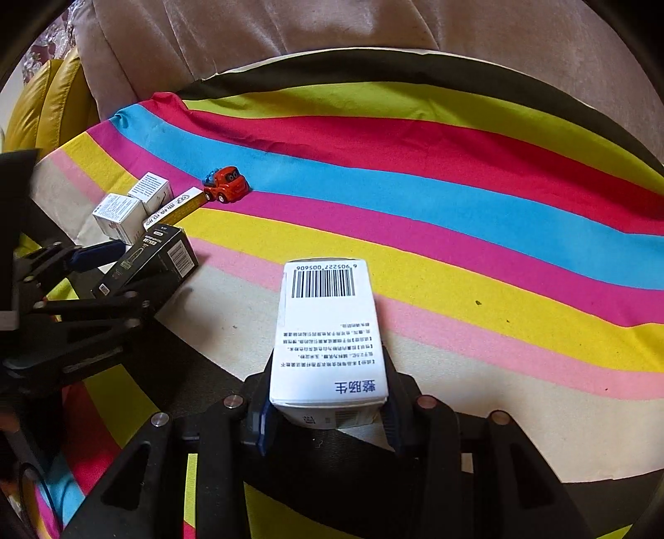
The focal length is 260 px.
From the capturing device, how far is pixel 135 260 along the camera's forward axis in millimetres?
129

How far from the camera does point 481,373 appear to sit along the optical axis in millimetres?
105

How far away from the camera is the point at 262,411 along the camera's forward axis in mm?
74

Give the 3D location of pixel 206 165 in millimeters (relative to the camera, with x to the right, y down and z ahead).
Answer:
(-151, -147, 263)

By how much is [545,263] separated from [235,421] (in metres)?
0.21

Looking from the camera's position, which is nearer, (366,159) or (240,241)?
(240,241)

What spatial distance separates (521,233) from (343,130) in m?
0.20

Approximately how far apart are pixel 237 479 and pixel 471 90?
0.932ft

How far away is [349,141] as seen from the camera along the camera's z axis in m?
0.23

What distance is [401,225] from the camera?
0.598 ft

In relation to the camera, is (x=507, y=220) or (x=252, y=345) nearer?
(x=252, y=345)

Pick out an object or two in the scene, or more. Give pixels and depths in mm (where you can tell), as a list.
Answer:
- white barcode box [328,331]: 90 mm
- yellow cushion [45,112]

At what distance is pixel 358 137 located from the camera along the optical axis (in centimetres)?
23.0

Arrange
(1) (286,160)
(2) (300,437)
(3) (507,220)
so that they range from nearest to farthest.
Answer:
(2) (300,437) → (3) (507,220) → (1) (286,160)

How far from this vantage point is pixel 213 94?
0.830 feet

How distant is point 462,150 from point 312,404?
9.49 inches

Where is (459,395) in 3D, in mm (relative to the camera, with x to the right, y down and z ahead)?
(61, 52, 101)

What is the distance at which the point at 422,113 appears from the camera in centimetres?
18.8
